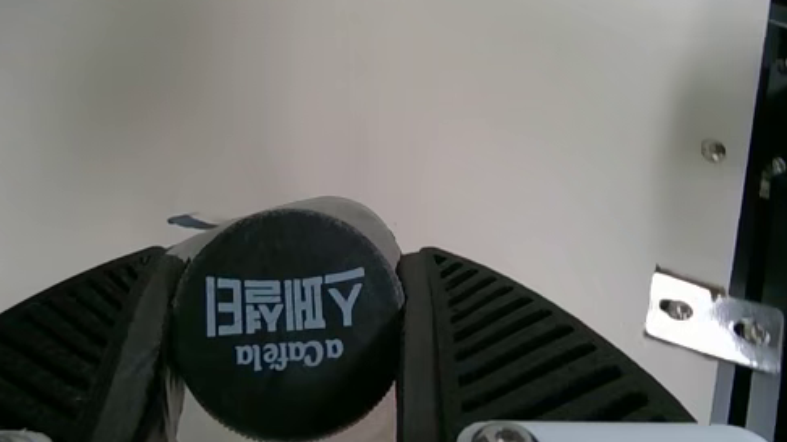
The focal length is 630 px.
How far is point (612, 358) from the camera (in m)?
0.088
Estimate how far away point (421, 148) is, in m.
0.346
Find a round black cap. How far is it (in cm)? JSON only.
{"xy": [287, 306], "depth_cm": 10.6}
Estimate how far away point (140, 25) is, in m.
0.362
